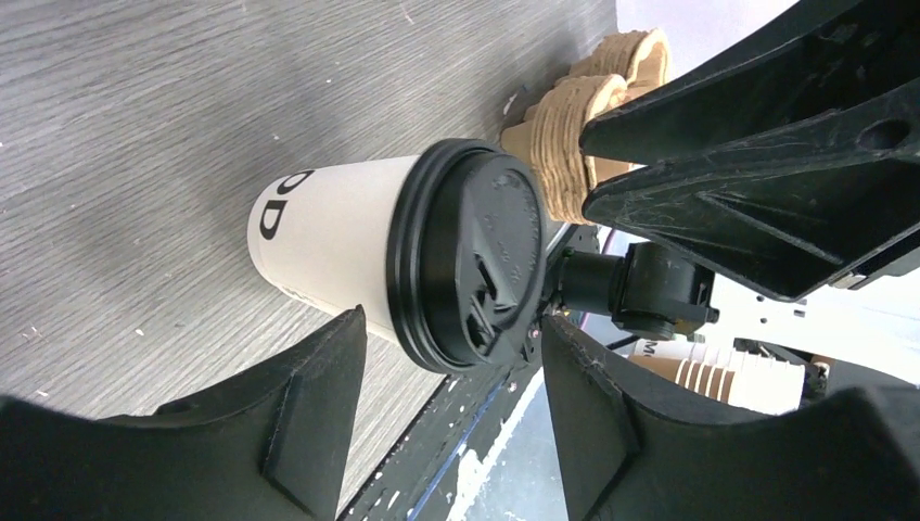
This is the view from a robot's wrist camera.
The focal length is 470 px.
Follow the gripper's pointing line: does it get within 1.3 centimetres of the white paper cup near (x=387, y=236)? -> no
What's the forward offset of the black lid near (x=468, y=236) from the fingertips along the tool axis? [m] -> 0.021 metres
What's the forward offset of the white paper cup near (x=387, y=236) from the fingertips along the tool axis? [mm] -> 23 millimetres
